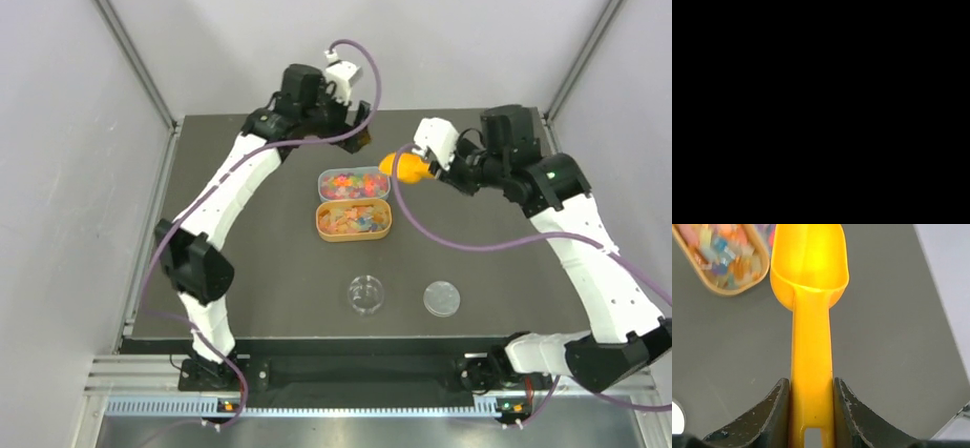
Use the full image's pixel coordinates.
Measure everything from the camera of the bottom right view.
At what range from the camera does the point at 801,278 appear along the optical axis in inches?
6.08

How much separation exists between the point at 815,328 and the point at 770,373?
1.073ft

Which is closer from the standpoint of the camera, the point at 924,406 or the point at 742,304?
the point at 742,304

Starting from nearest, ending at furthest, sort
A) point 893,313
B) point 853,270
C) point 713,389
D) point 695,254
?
1. point 695,254
2. point 713,389
3. point 853,270
4. point 893,313

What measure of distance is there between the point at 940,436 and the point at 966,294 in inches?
13.66

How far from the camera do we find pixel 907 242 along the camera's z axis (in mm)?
584

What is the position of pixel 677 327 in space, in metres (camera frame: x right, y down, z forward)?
(-0.210, -0.012, 0.390)

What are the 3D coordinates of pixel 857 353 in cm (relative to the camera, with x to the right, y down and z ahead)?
(7.1, 3.6, 52.7)

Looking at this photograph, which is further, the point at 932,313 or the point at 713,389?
the point at 932,313

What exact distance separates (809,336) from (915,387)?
52.0cm

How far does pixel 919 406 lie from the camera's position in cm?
60.1

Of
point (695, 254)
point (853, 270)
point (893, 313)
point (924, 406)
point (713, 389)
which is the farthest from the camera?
point (924, 406)

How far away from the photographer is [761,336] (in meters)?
0.444

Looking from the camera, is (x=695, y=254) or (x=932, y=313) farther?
(x=932, y=313)

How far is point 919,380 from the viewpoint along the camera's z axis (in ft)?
1.972

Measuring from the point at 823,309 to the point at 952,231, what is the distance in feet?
1.654

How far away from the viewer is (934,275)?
61.6 cm

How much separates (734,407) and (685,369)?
0.096 meters

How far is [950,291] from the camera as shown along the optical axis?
0.602 metres

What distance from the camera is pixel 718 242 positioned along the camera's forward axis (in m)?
0.397

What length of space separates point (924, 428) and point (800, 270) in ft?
1.890

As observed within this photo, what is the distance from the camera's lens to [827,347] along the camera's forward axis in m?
0.139

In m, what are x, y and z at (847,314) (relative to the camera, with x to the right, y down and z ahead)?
(0.050, -0.041, 0.517)
